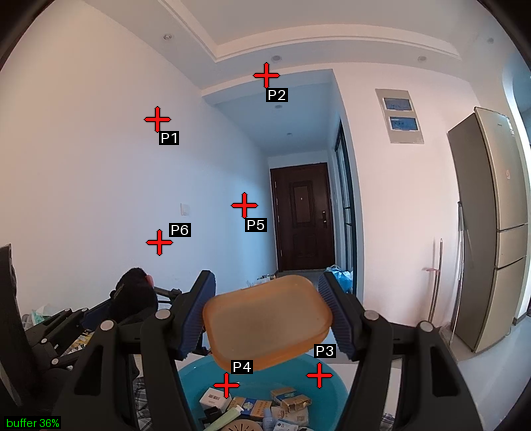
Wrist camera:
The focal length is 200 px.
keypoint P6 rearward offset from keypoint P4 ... 31.3 inches
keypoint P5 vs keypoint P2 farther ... keypoint P5
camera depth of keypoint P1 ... 44.0 inches
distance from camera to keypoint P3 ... 12.7 inches
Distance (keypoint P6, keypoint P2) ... 64.5 inches
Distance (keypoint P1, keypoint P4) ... 57.6 inches
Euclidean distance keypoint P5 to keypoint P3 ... 95.9 inches
